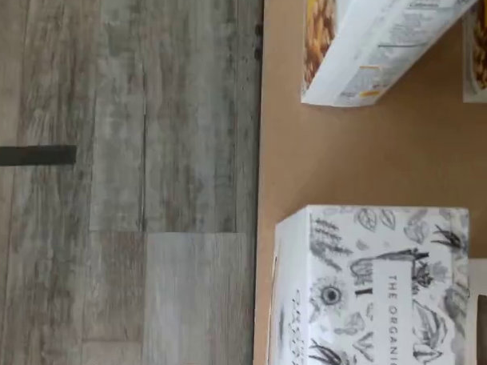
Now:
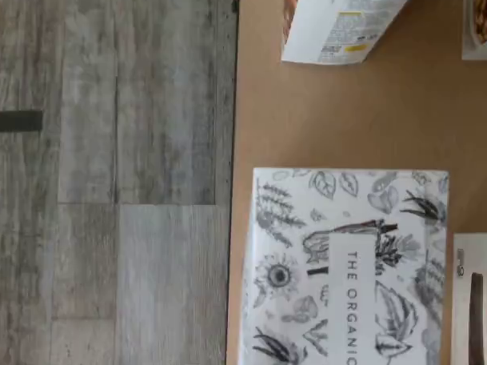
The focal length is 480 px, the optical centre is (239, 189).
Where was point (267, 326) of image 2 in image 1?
[321, 338]
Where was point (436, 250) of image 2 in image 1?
[460, 274]
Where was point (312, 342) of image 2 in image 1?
[360, 351]
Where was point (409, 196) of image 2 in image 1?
[438, 229]
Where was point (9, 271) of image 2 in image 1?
[43, 296]
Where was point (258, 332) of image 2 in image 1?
[314, 343]
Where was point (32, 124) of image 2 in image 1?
[66, 158]
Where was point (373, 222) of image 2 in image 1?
[409, 250]
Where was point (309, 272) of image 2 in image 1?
[356, 292]
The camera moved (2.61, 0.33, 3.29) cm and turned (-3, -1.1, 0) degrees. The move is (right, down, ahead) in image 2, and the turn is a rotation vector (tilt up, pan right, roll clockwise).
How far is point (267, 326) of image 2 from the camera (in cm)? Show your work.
Same point in image 1: (321, 338)
Lens distortion: small
Corrected for the turn = (321, 338) rotated by (3, 1.1, 0) degrees = (329, 311)
Shift in x = 329 - 267 = 62 px
Pixels from centre = 329 - 239 = 90 px
Depth = (focal length * move right - pixels from centre * move ahead) / shift = (480 * 2.61 - 90 * 3.29) / 62 = (1252.8 - 296.1) / 62 = 956.7 / 62 = 15.4 cm
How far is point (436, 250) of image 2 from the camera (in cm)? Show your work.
Same point in image 1: (460, 274)
Lens distortion: small
Corrected for the turn = (460, 274) rotated by (3, 1.1, 0) degrees = (469, 249)
Shift in x = 469 - 436 = 33 px
Pixels from centre = 469 - 239 = 230 px
Depth = (focal length * move right - pixels from centre * move ahead) / shift = (480 * 2.61 - 230 * 3.29) / 33 = (1252.8 - 756.7) / 33 = 496.1 / 33 = 15.0 cm
